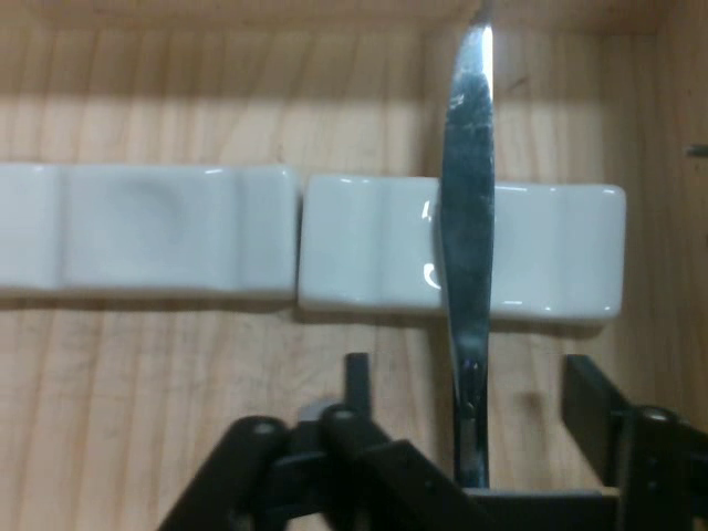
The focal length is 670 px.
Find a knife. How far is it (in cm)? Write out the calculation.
Location: (468, 152)
Edge pixels: (441, 250), (492, 250)
Apparent size = 492 - 441 = 51 px
Real size ≈ 1.7 cm
Distance = focal length × real size / apparent size = 670 × 1.7 / 51 = 22.3 cm
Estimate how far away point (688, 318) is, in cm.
22.9
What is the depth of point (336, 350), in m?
0.237
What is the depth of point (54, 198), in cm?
23.3
